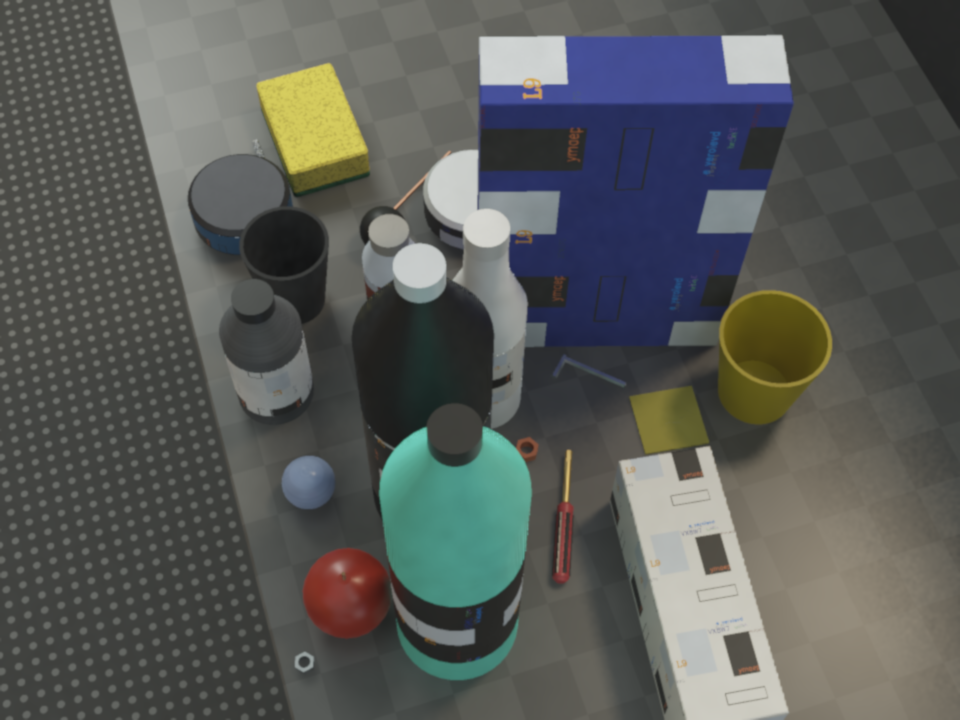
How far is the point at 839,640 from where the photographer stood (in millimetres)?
992

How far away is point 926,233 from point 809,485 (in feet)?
0.878

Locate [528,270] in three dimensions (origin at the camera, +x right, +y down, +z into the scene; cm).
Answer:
(3.6, -6.6, 101.2)

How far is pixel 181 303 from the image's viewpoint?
1979 millimetres

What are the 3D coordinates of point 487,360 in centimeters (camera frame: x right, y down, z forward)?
(0.5, 0.0, 83.6)

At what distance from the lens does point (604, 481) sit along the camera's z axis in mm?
1052

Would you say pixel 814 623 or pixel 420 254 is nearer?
pixel 420 254

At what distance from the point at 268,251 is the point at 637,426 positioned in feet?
1.068

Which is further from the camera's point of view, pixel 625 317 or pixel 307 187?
pixel 307 187

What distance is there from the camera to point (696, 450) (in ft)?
3.233

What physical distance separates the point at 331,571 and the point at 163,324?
1.084 m

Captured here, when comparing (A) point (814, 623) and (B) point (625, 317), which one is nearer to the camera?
(A) point (814, 623)

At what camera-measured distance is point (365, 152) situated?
1.163 meters

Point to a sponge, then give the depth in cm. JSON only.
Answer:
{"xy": [313, 130], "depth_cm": 117.2}

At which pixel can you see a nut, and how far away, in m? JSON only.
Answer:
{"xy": [529, 444], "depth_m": 1.063}

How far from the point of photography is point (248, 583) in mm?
1771

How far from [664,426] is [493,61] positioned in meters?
0.346

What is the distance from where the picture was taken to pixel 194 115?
1.224m

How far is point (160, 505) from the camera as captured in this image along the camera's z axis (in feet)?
5.982
